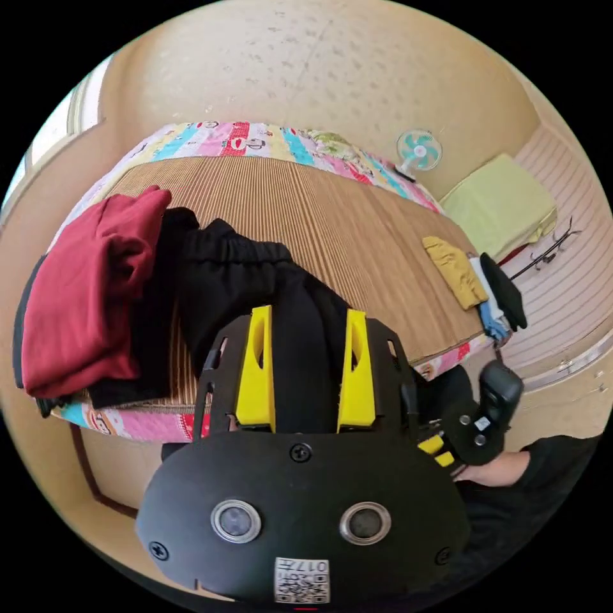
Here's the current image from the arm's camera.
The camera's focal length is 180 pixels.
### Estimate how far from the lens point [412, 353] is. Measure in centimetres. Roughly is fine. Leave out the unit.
33

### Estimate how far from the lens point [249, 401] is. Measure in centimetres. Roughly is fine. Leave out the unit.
7

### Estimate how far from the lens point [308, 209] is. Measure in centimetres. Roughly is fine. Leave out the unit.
44

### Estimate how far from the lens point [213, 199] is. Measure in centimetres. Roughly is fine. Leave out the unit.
35

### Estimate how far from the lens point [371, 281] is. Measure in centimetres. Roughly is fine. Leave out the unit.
39

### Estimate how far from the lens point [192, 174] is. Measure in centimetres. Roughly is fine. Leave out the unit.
38

